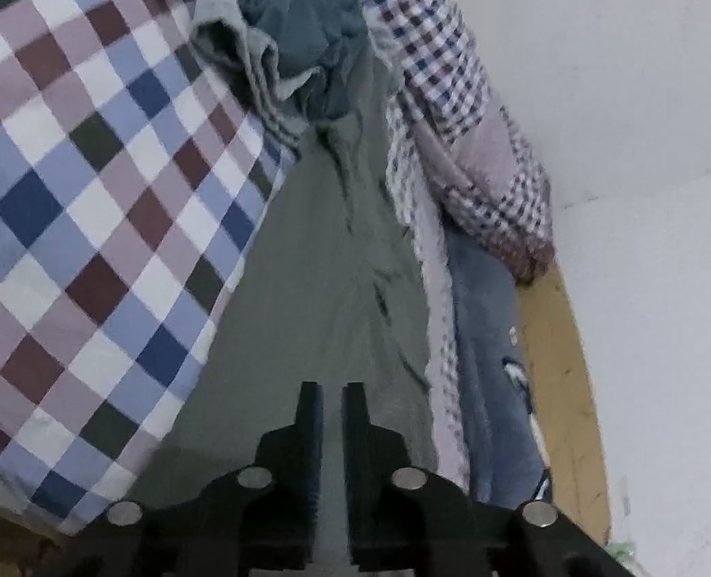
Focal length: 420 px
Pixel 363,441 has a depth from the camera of 3.8 inches.
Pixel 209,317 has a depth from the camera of 9.0 inches.
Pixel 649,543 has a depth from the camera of 32.1 inches.
